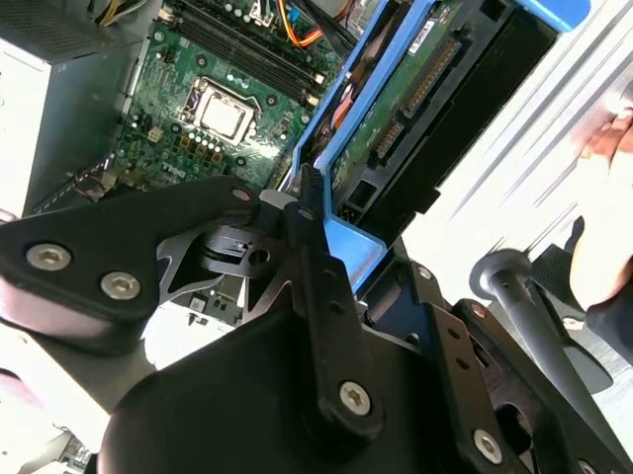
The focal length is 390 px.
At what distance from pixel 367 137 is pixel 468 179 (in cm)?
35.4

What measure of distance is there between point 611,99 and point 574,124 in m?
0.041

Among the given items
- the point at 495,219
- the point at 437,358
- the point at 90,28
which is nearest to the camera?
the point at 437,358

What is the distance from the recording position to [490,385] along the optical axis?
107 mm

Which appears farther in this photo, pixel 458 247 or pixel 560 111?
pixel 458 247

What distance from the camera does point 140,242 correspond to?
80 millimetres

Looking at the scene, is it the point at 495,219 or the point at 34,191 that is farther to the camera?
the point at 495,219

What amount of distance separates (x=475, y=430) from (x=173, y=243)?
7.3 centimetres

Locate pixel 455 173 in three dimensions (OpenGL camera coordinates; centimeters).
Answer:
(16.1, 7.0, -45.0)

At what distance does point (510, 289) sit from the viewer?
485mm

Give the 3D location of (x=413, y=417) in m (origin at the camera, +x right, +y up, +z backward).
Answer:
(0.019, -0.036, -0.076)

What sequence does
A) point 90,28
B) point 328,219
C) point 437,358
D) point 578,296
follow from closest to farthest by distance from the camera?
point 437,358 < point 328,219 < point 90,28 < point 578,296

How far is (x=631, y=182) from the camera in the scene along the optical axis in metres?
0.394

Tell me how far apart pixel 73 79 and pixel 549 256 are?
34.93 inches

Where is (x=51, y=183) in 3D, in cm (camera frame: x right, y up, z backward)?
(-22.4, 4.3, -33.0)

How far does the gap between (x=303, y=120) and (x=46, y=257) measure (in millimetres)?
357

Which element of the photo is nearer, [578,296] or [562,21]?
[562,21]

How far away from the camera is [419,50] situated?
0.124 meters

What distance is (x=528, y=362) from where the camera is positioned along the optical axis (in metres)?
0.106

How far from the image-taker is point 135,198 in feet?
0.298

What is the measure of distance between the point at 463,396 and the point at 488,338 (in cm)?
3.8

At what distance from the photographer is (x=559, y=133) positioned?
1.396ft

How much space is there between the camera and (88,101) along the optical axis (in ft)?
1.063
